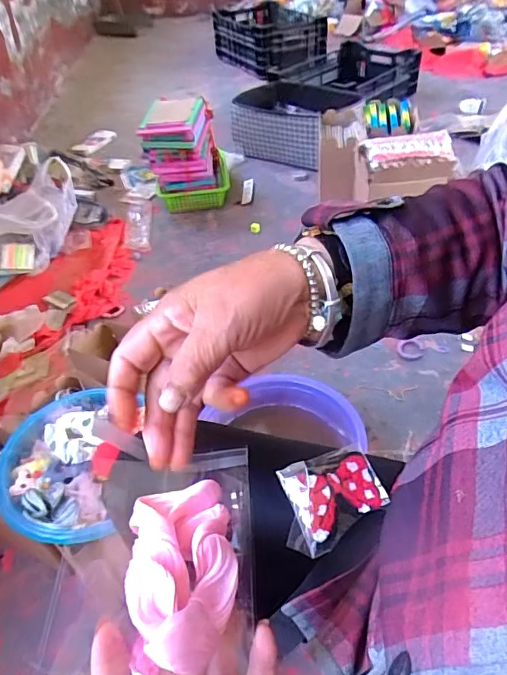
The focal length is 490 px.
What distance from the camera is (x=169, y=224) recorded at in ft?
5.43

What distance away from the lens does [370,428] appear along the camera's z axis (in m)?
0.95

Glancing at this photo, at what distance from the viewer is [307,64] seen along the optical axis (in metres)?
2.55

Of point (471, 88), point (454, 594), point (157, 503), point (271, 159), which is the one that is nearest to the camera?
point (454, 594)

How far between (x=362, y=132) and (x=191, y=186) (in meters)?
0.57

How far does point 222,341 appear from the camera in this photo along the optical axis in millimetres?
259

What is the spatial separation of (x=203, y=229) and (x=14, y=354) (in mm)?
719

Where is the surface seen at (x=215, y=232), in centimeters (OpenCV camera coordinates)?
(-12.0, -33.3, 159.8)

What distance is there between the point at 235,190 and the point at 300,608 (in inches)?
62.95

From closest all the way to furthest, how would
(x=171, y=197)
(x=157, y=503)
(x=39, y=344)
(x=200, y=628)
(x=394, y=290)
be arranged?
(x=200, y=628) → (x=157, y=503) → (x=394, y=290) → (x=39, y=344) → (x=171, y=197)

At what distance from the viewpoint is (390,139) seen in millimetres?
1380

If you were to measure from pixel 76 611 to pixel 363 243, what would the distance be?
74.3cm

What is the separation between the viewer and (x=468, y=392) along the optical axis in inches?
10.79

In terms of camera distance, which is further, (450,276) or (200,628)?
(450,276)

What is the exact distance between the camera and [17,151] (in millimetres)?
1960

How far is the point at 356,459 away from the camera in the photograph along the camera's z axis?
38.7 cm

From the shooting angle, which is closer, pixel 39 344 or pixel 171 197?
pixel 39 344

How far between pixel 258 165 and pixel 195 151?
38.9 cm

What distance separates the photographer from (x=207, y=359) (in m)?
0.26

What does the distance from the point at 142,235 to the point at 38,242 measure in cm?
30.5

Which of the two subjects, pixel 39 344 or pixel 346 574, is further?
pixel 39 344

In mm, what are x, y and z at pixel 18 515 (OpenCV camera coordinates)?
(-278, 212, 575)

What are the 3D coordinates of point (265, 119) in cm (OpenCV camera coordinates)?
(4.6, -80.8, 188.2)
